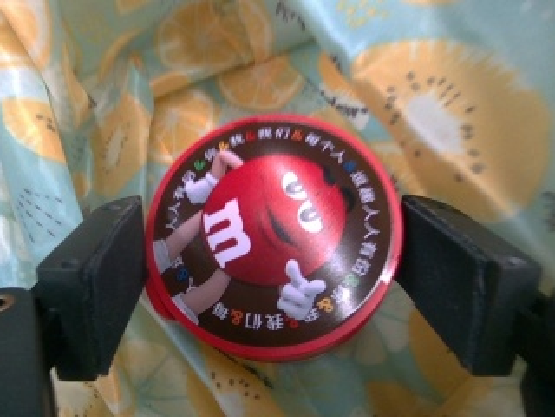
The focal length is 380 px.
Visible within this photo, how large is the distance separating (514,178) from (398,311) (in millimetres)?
82

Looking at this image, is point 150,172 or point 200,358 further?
point 150,172

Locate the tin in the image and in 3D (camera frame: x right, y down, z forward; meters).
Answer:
[273, 235], at (-0.001, 0.006, 0.080)

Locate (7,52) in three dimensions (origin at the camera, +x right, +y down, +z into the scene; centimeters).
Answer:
(-8.6, -4.9, 11.3)

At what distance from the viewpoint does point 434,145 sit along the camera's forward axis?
0.084 m

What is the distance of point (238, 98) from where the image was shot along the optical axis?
20.4cm

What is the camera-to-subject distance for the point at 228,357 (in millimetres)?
94

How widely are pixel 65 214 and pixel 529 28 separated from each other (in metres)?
0.118

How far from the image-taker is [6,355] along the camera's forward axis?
0.049 metres

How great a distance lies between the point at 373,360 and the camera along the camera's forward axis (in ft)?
0.476

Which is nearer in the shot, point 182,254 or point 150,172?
point 182,254

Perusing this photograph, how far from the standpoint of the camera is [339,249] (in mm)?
77

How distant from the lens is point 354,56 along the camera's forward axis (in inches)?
3.55

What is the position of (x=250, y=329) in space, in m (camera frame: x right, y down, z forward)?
(-0.005, 0.024, 0.074)

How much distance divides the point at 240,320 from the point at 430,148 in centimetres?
5.5

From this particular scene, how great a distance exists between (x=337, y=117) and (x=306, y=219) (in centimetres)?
11.6

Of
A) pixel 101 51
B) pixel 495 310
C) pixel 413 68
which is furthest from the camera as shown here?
pixel 101 51

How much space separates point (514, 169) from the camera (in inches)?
3.05
